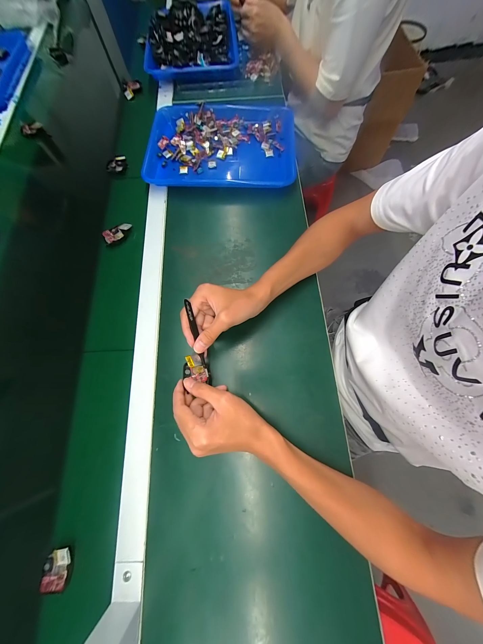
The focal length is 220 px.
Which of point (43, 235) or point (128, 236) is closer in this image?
point (128, 236)

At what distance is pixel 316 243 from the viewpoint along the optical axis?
375 mm

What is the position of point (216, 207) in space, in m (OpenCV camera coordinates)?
(-0.057, -0.262, 0.505)

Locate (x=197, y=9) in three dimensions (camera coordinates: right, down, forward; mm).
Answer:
(-119, -846, 598)

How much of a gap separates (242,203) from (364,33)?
464mm

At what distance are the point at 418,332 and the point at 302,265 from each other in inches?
7.39

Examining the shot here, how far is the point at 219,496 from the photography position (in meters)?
0.322

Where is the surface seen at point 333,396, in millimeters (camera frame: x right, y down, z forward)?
(147, 118, 352)

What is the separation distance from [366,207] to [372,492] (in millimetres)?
428

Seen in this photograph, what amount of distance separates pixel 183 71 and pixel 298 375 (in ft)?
2.678

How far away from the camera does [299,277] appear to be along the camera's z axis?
0.386 m

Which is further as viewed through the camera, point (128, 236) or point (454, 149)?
point (128, 236)

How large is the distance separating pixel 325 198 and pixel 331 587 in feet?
3.898

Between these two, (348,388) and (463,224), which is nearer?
(463,224)

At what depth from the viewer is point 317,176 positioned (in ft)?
2.667

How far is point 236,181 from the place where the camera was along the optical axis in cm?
46.7

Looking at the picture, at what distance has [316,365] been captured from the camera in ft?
1.208

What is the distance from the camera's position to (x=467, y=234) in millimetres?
224

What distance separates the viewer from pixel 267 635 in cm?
27.2

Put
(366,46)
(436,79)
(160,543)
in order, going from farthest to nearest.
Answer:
1. (436,79)
2. (366,46)
3. (160,543)

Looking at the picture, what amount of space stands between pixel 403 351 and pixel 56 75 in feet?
4.715

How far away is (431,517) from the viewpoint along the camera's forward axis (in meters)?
0.705

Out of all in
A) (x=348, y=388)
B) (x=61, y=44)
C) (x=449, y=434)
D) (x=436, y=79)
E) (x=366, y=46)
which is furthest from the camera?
(x=436, y=79)
